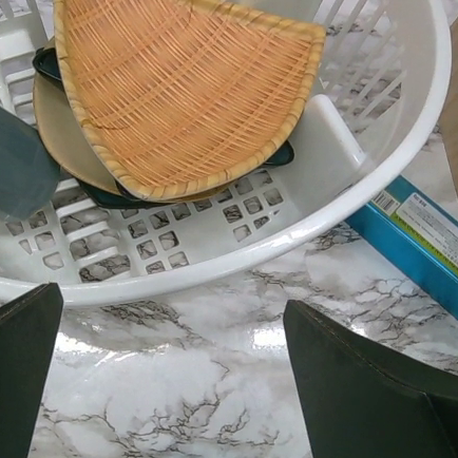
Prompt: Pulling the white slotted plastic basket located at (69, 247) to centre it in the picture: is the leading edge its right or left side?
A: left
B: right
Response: B

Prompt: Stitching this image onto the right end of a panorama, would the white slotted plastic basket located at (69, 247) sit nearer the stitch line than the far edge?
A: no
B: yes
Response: B

